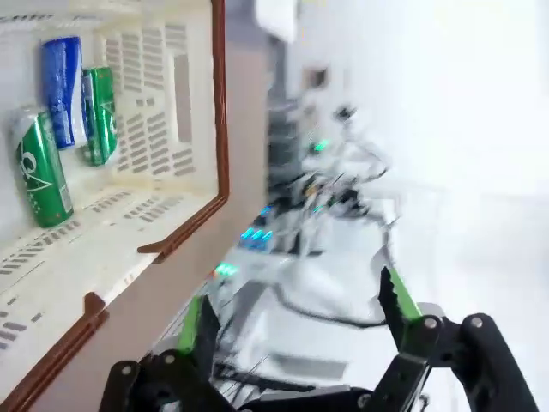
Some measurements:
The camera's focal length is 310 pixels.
The blue can near (63, 86) sits 27 centimetres from the camera.
The spot at pixel (521, 242) is more remote from the camera than the green can near (42, 167) by 390 centimetres.
Looking through the camera, the Shopping basket near (219, 103) is about 33 centimetres away.
The camera's distance to the green-and-silver can near (101, 116) comes out to 33 centimetres.
The picture puts the spot at pixel (366, 341) at a depth of 333 centimetres.
The green-and-silver can near (101, 116) lies at a distance from the Shopping basket near (219, 103) of about 15 centimetres.
As far as I can tell, the spot at pixel (515, 168) is 381 centimetres from the camera.
